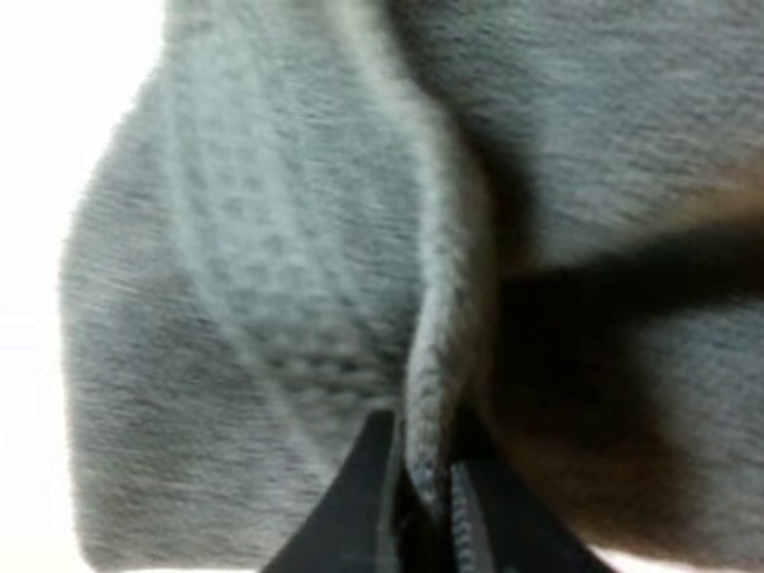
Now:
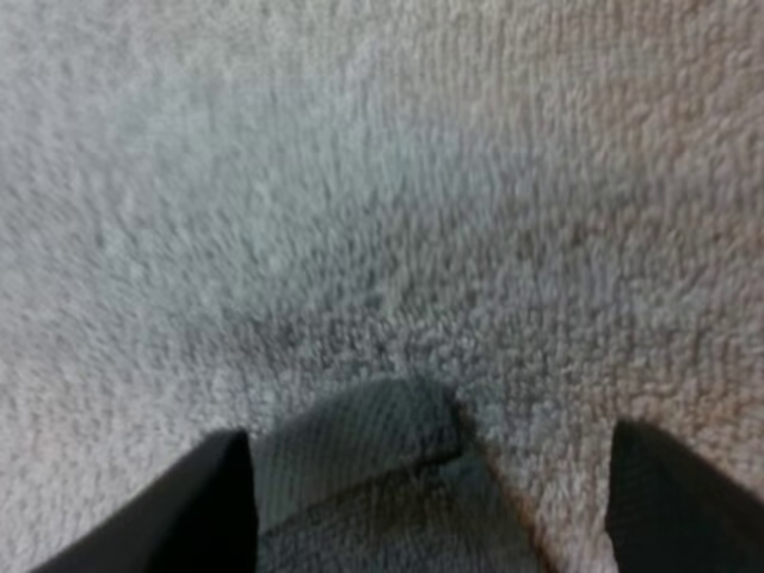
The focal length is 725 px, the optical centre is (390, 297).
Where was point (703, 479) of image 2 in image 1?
on the gripper
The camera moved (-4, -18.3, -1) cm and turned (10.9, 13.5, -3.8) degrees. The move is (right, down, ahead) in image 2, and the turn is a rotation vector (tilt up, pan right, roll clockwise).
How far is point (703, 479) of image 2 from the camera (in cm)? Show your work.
In image 1: it moves with the camera, so can't triangulate
Estimated depth ~ 9.1 cm
